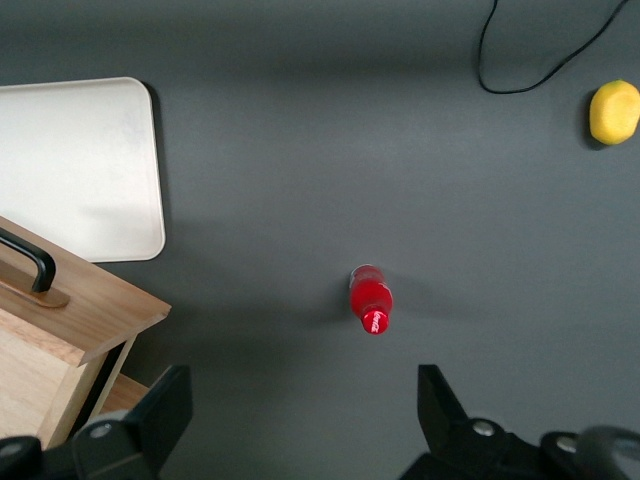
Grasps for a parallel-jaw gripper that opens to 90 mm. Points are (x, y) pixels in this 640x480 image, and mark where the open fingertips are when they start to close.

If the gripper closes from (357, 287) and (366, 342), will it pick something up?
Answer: Yes

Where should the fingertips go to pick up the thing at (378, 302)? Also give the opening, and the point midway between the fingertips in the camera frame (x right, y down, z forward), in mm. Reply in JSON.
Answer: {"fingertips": [[353, 337], [392, 286]], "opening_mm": 74, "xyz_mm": [54, 81, 438]}

